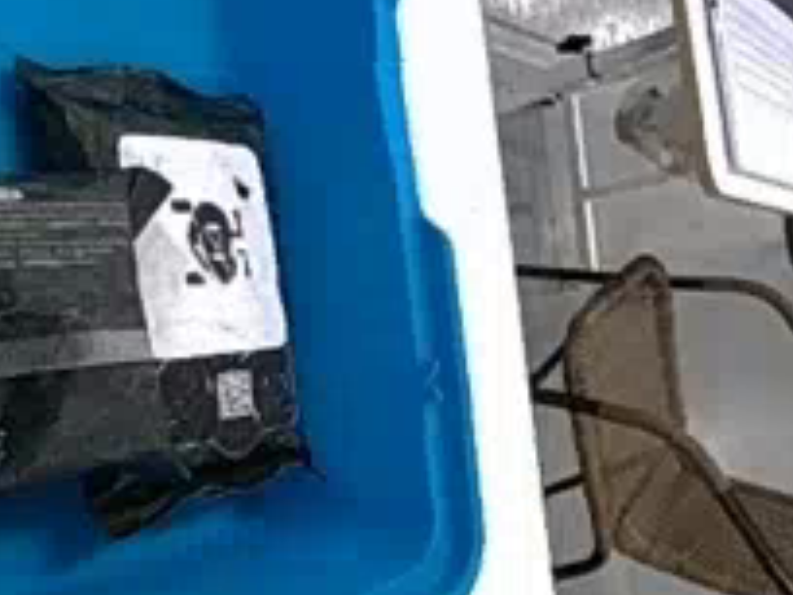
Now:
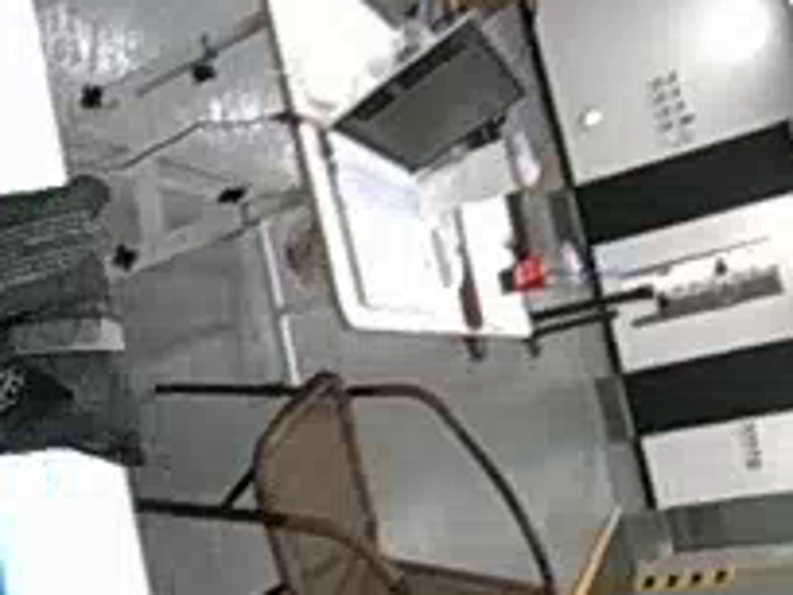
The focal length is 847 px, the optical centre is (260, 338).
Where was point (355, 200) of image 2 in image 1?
[733, 43]
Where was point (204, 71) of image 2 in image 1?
out of view
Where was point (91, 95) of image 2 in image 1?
out of view
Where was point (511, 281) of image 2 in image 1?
out of view
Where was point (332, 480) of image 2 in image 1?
[642, 376]
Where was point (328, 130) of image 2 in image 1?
out of view
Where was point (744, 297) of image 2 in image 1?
out of view
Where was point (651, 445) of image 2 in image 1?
out of view
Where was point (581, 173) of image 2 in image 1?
out of view
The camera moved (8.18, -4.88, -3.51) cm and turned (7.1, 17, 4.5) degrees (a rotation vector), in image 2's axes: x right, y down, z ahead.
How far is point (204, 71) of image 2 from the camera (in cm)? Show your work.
Match in image 1: out of view, so can't triangulate
Depth by eye: about 125.7 cm
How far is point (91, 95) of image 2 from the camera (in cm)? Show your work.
Match in image 1: out of view, so can't triangulate
Depth by eye: about 132.2 cm
